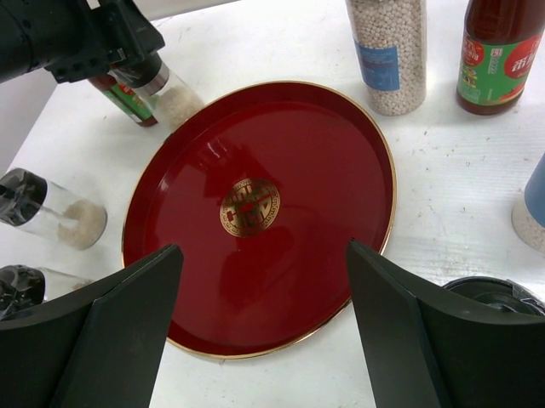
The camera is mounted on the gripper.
how far ahead of the gripper tips is the round red tray at <278, 173> along its axis
Give it in centimeters. Tell me briefly.
Approximately 18.0 cm.
How close are the fingertips to the tall sauce bottle at <504, 29>, distance-wise? Give it in centimeters. Tell me briefly.
About 23.2 cm from the tall sauce bottle at <504, 29>.
What lateral correction lines the TCP up with the slim red-sauce bottle at <120, 93>? Give it in centimeters. Tell me briefly.
Something like 19.2 cm to the left.
The round red tray at <278, 173> sits on which side of the fingers, left or right? Tell me briefly.
From what I can see, right.
